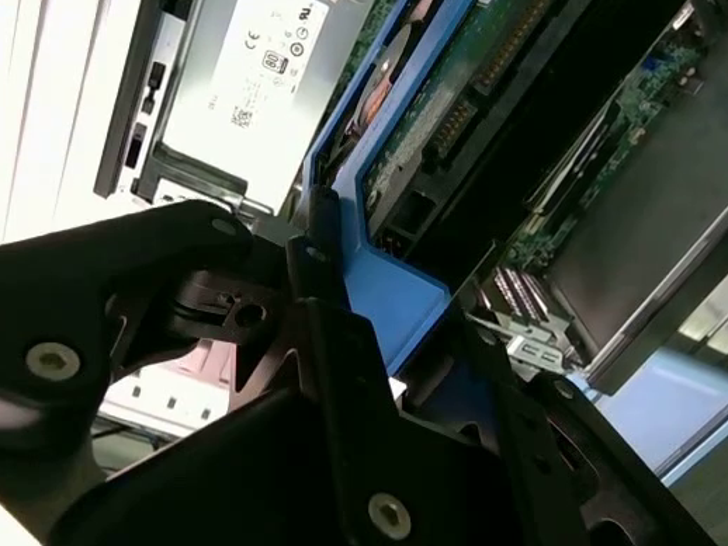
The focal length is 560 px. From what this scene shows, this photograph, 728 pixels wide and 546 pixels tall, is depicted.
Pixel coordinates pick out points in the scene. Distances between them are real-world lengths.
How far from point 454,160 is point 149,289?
7.4 cm

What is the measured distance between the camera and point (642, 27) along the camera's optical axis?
11.3cm

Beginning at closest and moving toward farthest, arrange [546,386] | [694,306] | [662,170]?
[546,386] < [694,306] < [662,170]

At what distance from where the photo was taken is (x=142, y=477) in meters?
0.062

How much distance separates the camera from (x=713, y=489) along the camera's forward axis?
201.4cm

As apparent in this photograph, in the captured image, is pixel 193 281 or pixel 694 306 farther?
pixel 694 306

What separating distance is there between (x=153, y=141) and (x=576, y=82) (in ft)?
0.789

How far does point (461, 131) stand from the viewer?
0.129 m

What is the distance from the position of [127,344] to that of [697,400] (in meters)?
0.644

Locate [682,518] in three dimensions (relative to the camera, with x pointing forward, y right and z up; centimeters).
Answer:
(9.8, 5.5, -4.3)

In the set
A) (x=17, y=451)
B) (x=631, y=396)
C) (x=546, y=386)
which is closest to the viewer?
(x=17, y=451)

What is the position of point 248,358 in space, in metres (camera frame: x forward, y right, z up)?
(0.110, -0.023, -0.017)

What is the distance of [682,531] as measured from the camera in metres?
0.095

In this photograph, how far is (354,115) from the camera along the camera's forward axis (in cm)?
22.4

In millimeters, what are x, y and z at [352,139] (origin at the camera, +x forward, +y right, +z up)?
(205, -5, 49)

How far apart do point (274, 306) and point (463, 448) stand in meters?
0.045

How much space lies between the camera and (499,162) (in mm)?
126

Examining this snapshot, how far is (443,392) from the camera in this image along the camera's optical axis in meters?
0.122

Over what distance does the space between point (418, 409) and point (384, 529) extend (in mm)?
65

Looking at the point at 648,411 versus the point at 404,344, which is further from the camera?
the point at 648,411

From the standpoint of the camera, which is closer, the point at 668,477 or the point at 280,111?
the point at 280,111

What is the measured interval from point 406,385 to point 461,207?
44 mm

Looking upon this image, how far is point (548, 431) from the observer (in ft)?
0.324
